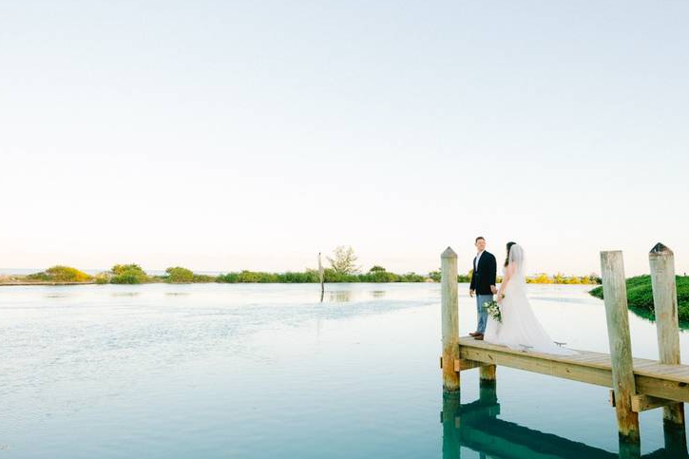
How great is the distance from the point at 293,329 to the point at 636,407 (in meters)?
16.6

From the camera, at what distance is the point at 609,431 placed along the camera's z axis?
8649 millimetres

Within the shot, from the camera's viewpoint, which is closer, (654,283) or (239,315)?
(654,283)

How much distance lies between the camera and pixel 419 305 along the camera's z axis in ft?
119

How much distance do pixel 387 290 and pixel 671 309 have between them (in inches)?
2042

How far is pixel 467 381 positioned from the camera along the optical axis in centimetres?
1284

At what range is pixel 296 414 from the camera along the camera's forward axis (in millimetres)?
9659

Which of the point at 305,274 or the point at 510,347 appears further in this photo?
the point at 305,274

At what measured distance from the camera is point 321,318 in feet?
87.1

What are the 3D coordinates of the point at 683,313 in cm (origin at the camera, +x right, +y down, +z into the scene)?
(1980, 492, 2775)

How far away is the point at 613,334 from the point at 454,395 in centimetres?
433

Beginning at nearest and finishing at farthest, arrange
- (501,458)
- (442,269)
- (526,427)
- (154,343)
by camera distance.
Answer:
1. (501,458)
2. (526,427)
3. (442,269)
4. (154,343)

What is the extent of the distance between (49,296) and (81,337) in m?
28.1

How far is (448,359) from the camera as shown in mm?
10893

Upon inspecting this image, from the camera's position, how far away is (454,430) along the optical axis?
8.96 metres

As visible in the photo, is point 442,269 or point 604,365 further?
point 442,269

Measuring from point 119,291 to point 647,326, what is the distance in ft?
165

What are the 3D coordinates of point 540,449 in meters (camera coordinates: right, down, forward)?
(3.27, 3.69, 7.97)

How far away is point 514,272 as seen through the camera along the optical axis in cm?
965

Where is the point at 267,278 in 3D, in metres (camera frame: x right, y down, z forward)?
(-12.51, 8.19, 80.01)

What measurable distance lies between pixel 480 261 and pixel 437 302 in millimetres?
30518

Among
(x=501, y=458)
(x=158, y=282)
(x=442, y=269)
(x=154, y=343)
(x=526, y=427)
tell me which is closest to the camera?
(x=501, y=458)

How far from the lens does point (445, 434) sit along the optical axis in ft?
28.4
